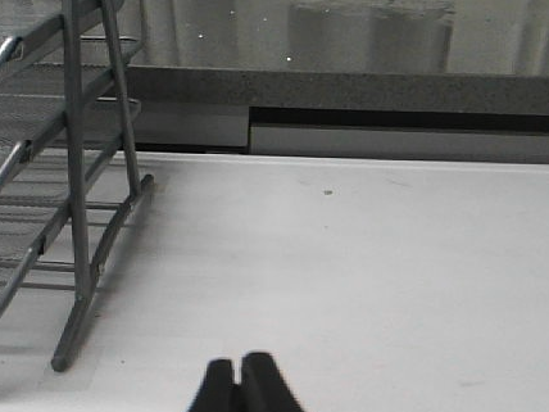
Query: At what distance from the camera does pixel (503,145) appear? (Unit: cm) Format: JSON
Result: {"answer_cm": 67.2}
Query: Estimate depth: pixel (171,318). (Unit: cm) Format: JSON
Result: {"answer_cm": 42.0}
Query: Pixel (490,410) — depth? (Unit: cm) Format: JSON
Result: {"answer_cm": 35.8}
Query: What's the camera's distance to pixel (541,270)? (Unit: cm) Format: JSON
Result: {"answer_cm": 49.5}
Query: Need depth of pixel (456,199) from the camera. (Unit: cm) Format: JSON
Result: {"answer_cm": 60.2}
